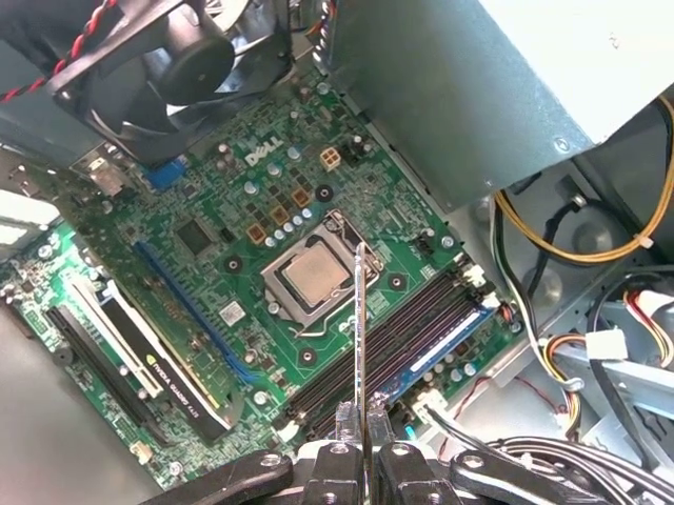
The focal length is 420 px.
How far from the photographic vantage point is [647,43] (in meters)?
0.143

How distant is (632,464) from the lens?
209 millimetres

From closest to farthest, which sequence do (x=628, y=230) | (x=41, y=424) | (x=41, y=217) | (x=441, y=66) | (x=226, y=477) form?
(x=226, y=477) → (x=441, y=66) → (x=41, y=424) → (x=41, y=217) → (x=628, y=230)

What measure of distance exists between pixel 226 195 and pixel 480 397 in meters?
0.223

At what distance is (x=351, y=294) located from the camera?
0.270 meters

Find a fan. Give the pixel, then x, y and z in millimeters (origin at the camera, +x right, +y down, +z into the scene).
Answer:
[179,53], at (-59, -78, 157)

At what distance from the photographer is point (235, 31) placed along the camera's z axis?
7.86 inches

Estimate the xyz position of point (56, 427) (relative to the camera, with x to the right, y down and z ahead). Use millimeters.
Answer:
(-153, 93, 225)

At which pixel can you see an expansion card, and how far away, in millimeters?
[158,348], 193 millimeters

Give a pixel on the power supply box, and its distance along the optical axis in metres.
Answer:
(506,84), 0.157 metres

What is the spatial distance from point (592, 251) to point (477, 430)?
0.504 feet

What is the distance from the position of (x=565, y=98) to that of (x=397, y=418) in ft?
0.622

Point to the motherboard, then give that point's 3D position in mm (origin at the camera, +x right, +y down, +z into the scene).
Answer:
(221, 210), at (-74, -31, 270)

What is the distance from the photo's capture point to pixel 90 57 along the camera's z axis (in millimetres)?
126

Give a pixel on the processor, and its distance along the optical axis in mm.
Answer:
(314, 276), 267 mm

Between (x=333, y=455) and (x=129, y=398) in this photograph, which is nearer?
(x=333, y=455)

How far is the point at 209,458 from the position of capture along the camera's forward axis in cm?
26.0

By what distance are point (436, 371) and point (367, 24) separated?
20.4 centimetres

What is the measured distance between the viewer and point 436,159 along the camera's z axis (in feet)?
0.815

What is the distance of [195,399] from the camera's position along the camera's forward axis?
0.633ft

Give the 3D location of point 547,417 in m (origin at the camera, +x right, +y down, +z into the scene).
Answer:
(0.151, 0.114, 0.295)

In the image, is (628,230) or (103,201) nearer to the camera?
(103,201)
